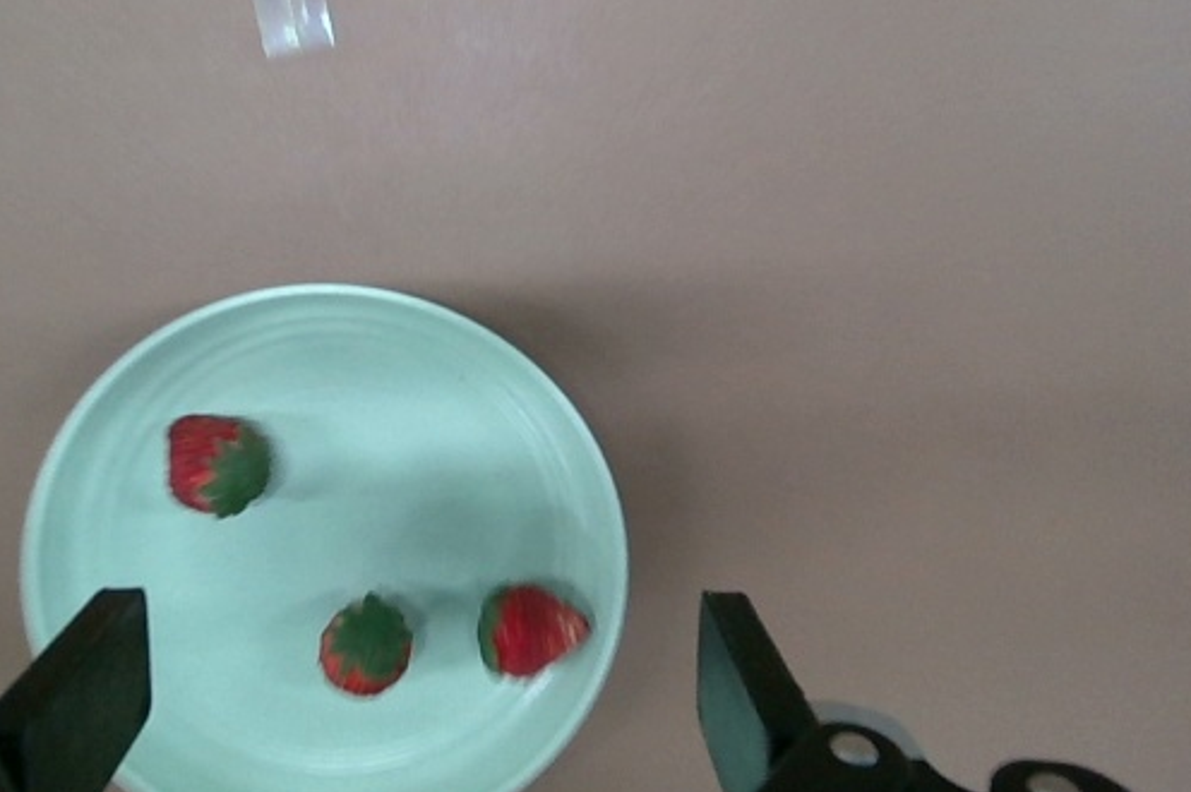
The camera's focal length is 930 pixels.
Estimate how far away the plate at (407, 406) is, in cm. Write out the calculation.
Real size ≈ 19.9 cm
Opposite edges: (22, 555), (627, 555)
Size in the image = 627 − 22 = 605 px
Distance = focal length × real size ÷ size in the image = 930 × 19.9 ÷ 605 = 30.6 cm
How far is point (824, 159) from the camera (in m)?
0.327
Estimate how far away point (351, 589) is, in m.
0.331
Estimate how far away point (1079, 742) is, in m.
0.352
